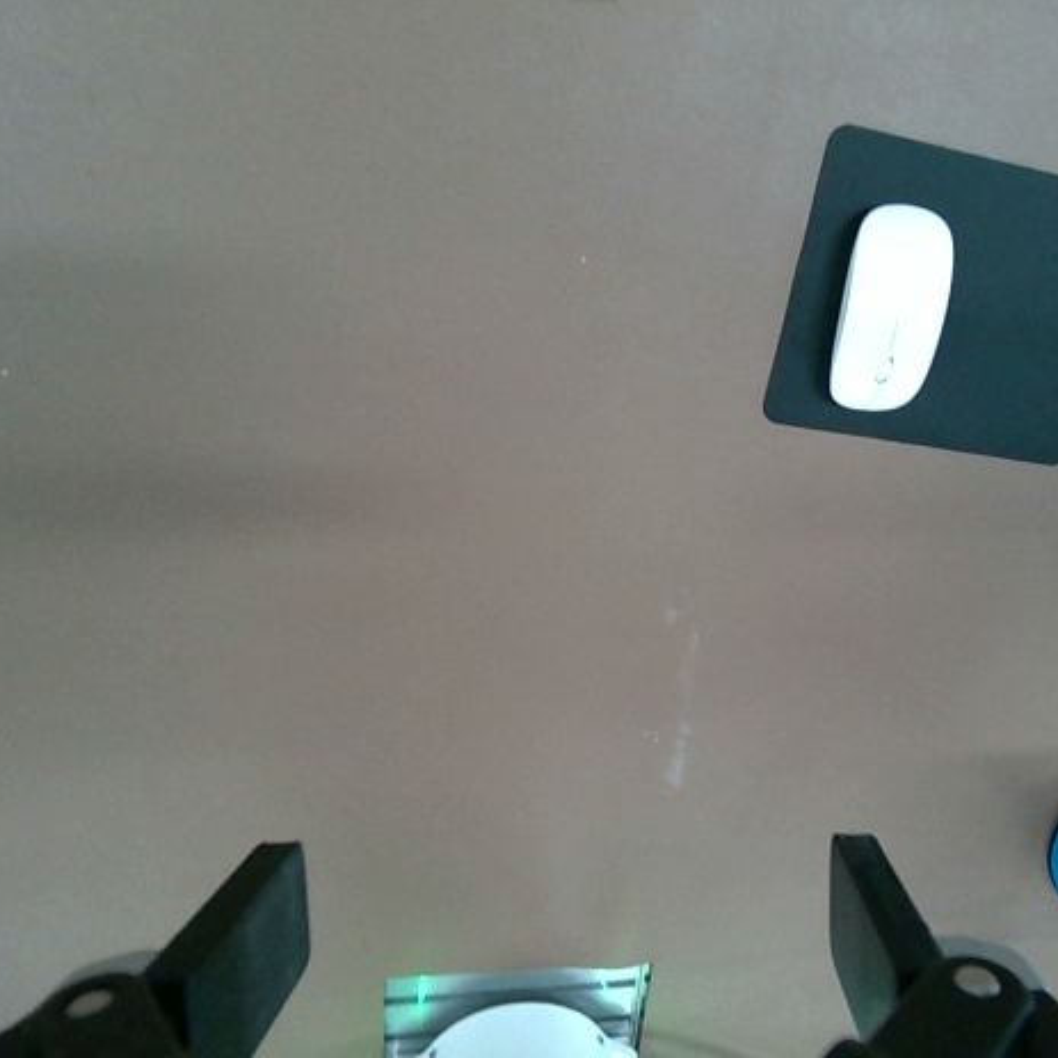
At what distance from the camera does the white mouse seen at (x=899, y=282) appear?
47.3 cm
Give me a length estimate for the white mouse seen at (x=899, y=282).
11.1 cm
